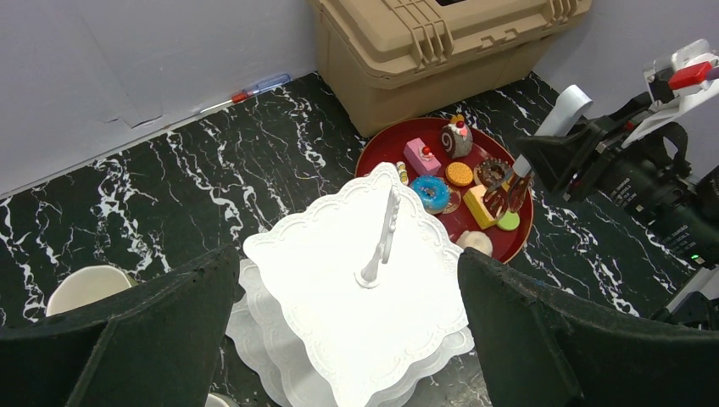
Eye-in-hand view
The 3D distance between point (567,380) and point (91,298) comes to 473 millimetres.
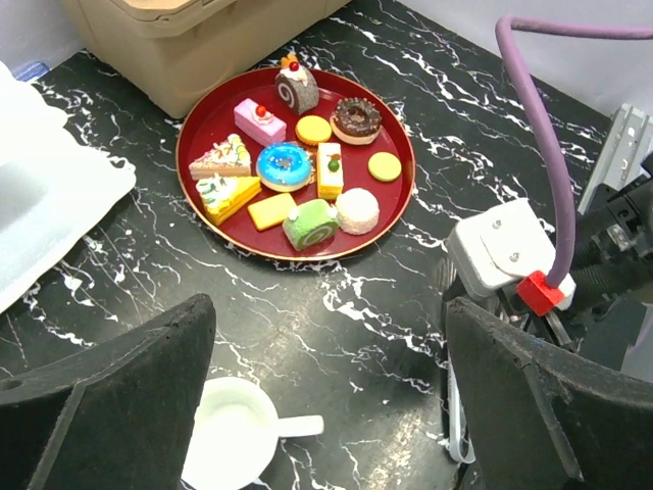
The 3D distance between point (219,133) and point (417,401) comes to 415 millimetres.
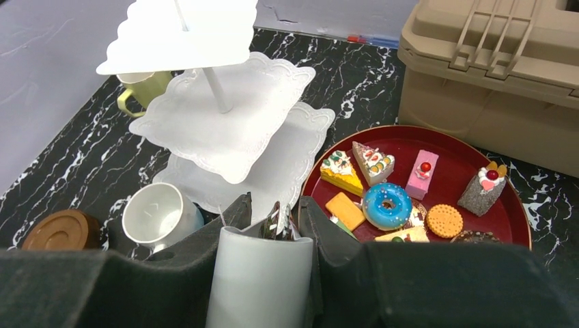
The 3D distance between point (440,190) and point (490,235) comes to 91 millimetres.
